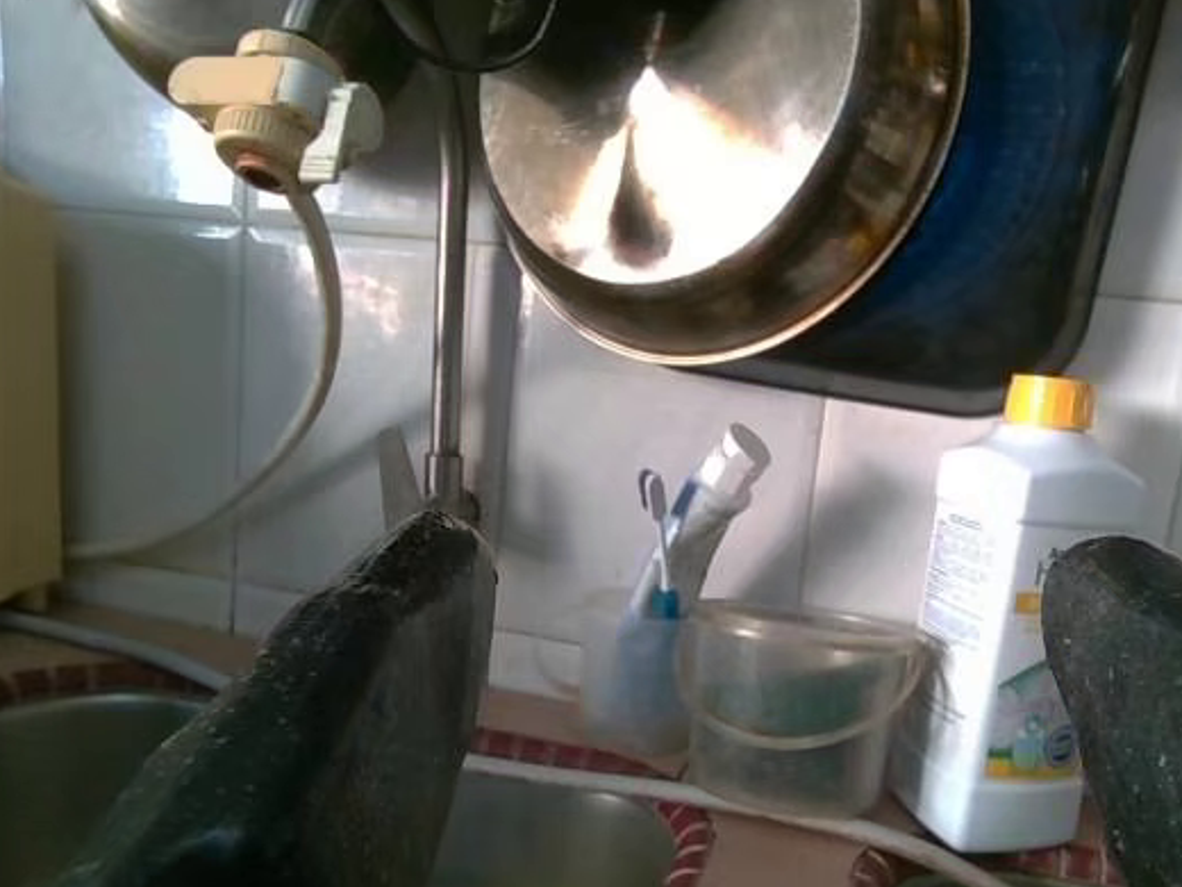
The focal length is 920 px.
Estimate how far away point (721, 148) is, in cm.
42.8
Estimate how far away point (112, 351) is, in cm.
61.9
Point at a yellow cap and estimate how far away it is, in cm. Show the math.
Pixel: (1039, 399)
Edge pixels: (1007, 397), (1093, 406)
Apparent size = √((1093 - 1007)² + (406 - 397)²) = 86 px
Physical size ≈ 3.9 cm
Depth = focal length · physical size / apparent size = 920 · 3.9 / 86 = 41.7 cm
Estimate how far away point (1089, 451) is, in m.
0.422
